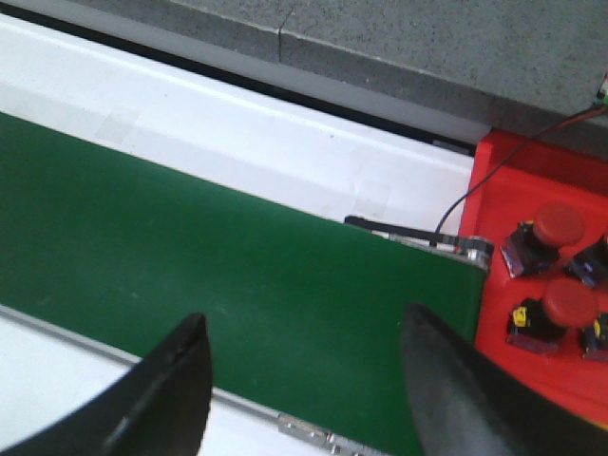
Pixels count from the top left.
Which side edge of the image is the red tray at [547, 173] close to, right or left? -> right
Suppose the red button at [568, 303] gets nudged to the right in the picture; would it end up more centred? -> no
